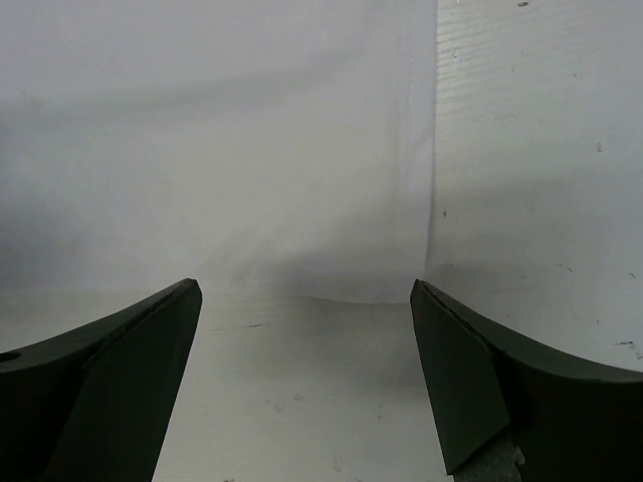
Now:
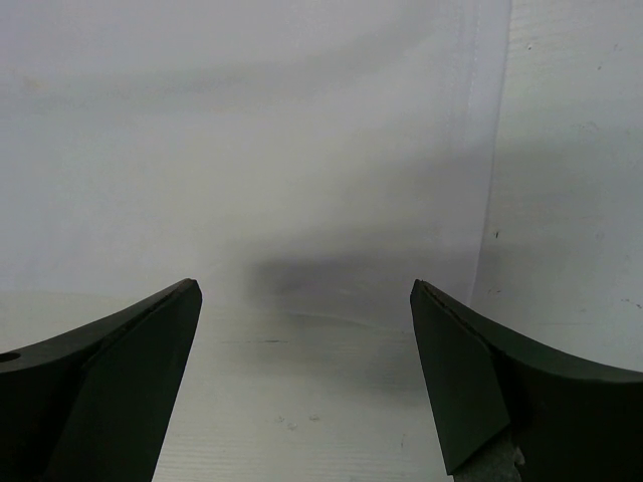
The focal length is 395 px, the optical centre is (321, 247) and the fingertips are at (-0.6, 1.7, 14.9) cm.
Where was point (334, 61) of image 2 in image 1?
[301, 73]
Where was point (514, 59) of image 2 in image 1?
[444, 66]
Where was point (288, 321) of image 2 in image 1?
[270, 305]
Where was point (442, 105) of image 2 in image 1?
[388, 106]
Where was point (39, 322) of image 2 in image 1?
[40, 321]
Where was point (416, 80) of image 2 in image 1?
[366, 86]
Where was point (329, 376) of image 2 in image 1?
[308, 355]
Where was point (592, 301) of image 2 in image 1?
[530, 268]
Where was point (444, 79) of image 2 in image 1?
[388, 84]
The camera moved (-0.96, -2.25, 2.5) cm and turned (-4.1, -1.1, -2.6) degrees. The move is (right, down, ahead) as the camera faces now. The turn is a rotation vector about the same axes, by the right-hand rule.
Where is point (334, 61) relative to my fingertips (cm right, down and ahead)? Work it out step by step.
In image 1: (301, 73)
Lens distortion: small
With the camera's turn undone = (301, 73) rotated by (4.1, 1.1, 2.6) degrees = (317, 38)
Shift in y = 38 - 61 = -23 px
Pixels from centre = 38 - 247 = -209 px
Depth = (focal length * move down - pixels from centre * move ahead) / shift = (395 * (-2.25) - (-209) * 2.5) / (-23) = (-888.75 - (-522.5)) / (-23) = -366.25 / (-23) = 15.9 cm
Right of the camera = (x - centre x) * depth / focal length = (334 - 321) * 15.9 / 395 = 0.5 cm
Down from the camera = (y - centre y) * depth / focal length = (61 - 247) * 15.9 / 395 = -7.5 cm
From the fingertips = (right, down, depth) - fingertips = (0.5, -7.5, 15.9) - (-0.6, 1.7, 14.9) = (1.1, -9.2, 1.0) cm
Between the fingers? no
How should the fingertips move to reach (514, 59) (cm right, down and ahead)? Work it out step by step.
In image 1: (444, 66)
Lens distortion: small
With the camera's turn undone = (444, 66) rotated by (4.1, 1.1, 2.6) degrees = (466, 36)
Shift in x = 466 - 514 = -48 px
Pixels from centre = 466 - 321 = 145 px
Depth = (focal length * move right - pixels from centre * move ahead) / shift = (395 * (-0.96) - 145 * 2.5) / (-48) = (-379.2 - 362.5) / (-48) = -741.7 / (-48) = 15.5 cm
Right of the camera = (x - centre x) * depth / focal length = (514 - 321) * 15.5 / 395 = 7.6 cm
Down from the camera = (y - centre y) * depth / focal length = (59 - 247) * 15.5 / 395 = -7.4 cm
From the fingertips = (right, down, depth) - fingertips = (7.6, -7.4, 15.5) - (-0.6, 1.7, 14.9) = (8.2, -9.1, 0.6) cm
Between the fingers? no
